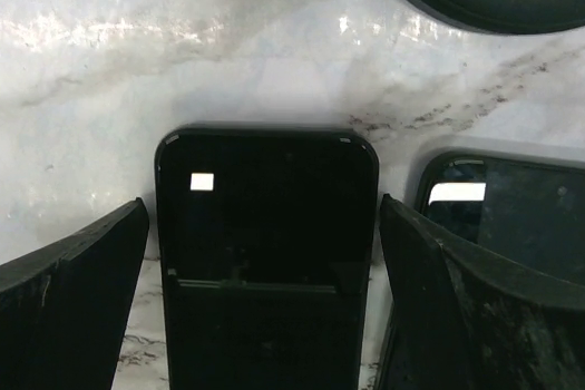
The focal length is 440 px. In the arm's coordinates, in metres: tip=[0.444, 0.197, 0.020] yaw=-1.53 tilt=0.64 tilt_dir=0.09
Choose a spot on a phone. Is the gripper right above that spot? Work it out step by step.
Phone: pixel (267, 186)
Where the gripper would land: (262, 211)
Error right in the picture ~ 0.002 m
Error up in the picture ~ 0.010 m
Picture right, in the arm's axes = (cos(yaw), sin(yaw)) = (cos(-1.53), sin(-1.53)) = (0.041, -0.999)
Picture up, in the arm's axes = (-sin(yaw), cos(yaw)) = (0.999, 0.041)
Move = error right * picture right + error up * picture up = 0.002 * (0.041, -0.999) + 0.010 * (0.999, 0.041) = (0.010, -0.002) m
New position = tip + move = (0.444, 0.197) + (0.010, -0.002) = (0.454, 0.195) m
Distance to move = sqrt(0.010**2 + (-0.002)**2) = 0.010 m
Lined up (within 0.02 m)? 0.010 < 0.02, so yes
